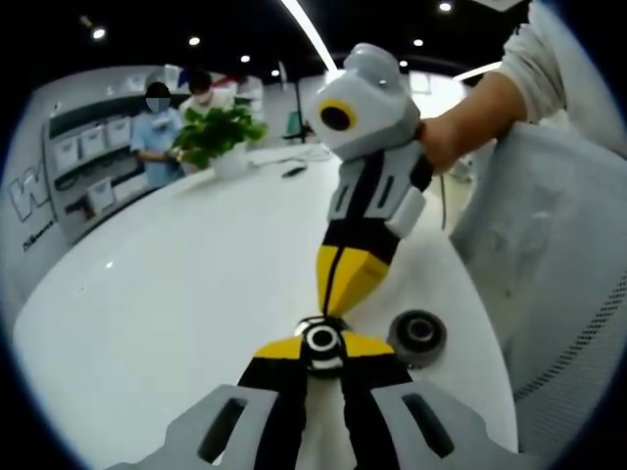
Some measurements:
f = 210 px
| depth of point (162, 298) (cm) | 18.3 |
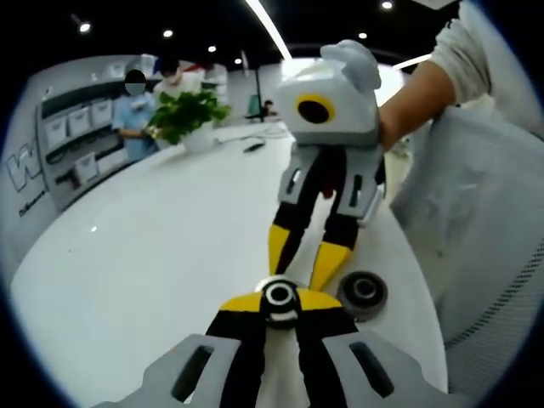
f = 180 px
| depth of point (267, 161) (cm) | 47.6 |
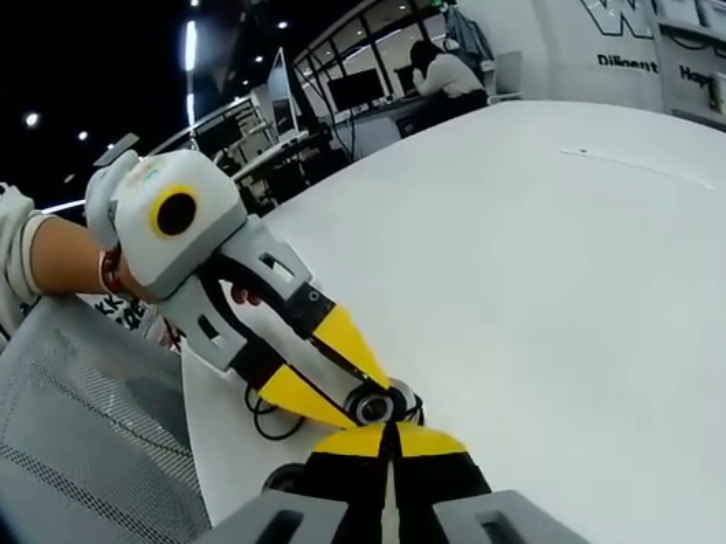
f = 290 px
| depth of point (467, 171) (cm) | 38.2 |
